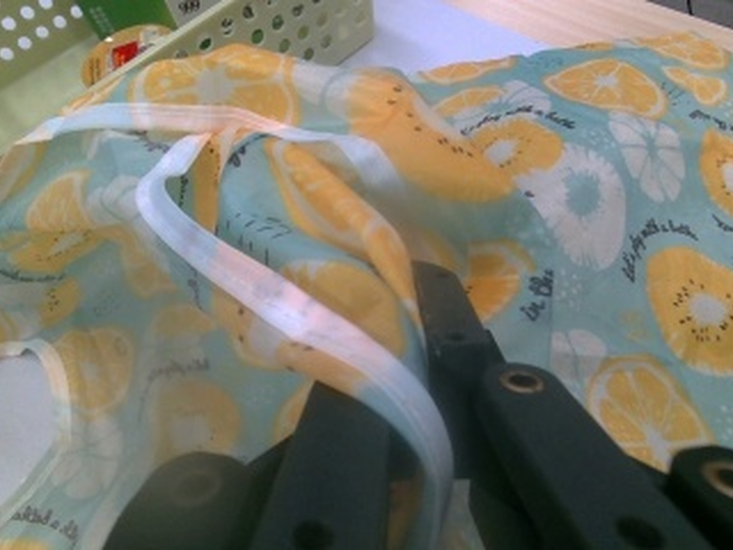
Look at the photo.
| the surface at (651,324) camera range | 17.7 centimeters |
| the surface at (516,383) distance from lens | 7.2 centimeters |
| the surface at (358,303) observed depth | 8.3 centimeters |
